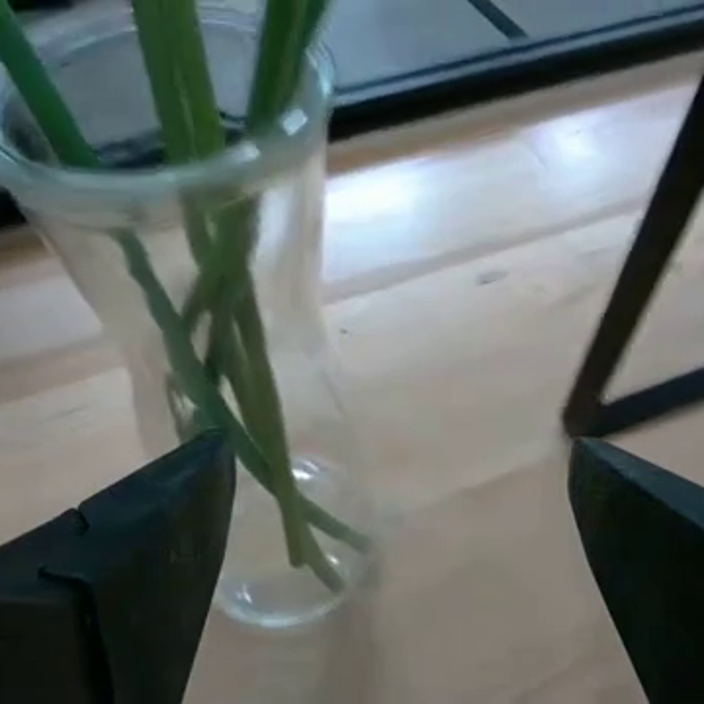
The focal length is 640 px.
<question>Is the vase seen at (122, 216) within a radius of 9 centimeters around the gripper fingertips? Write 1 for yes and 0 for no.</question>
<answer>1</answer>
